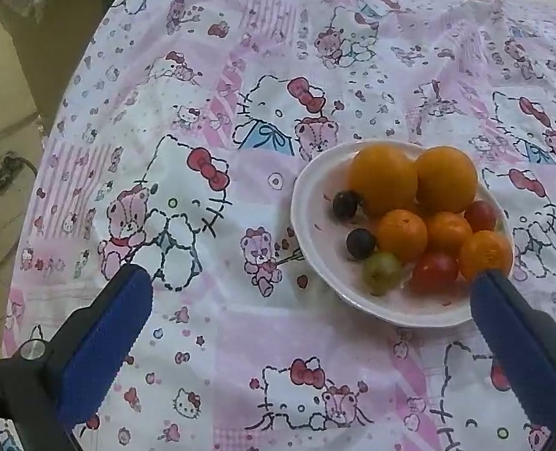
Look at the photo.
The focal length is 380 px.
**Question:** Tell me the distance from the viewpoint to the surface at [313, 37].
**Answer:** 48.7 cm

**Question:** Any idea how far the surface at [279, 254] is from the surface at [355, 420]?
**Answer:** 13.4 cm

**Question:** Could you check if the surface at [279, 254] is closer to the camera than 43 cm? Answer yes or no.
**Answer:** yes

